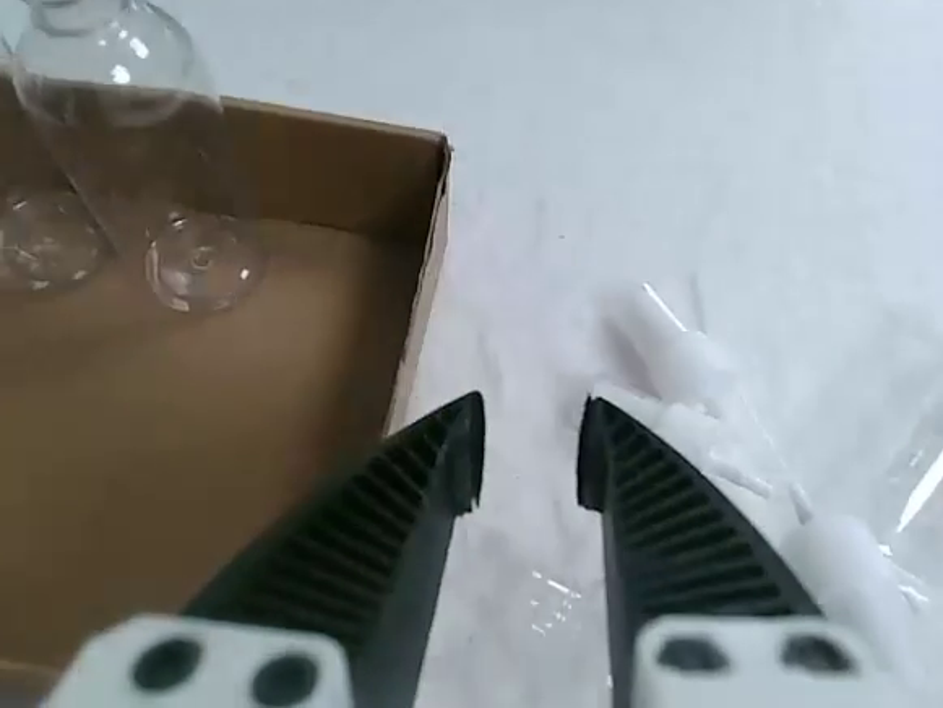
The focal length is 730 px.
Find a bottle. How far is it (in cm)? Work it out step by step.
Pixel: (114, 86)
Opposite edges: (60, 165), (207, 78)
Size in pixels = sqrt((207 - 60)**2 + (165 - 78)**2) = 171 px
True size ~ 4.4 cm
Distance from the camera = focal length * true size / size in pixels = 730 * 4.4 / 171 = 18.8 cm
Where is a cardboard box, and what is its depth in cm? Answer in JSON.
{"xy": [164, 432], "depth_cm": 22.4}
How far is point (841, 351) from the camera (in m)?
0.27
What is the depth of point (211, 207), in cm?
22.9
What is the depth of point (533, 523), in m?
0.22
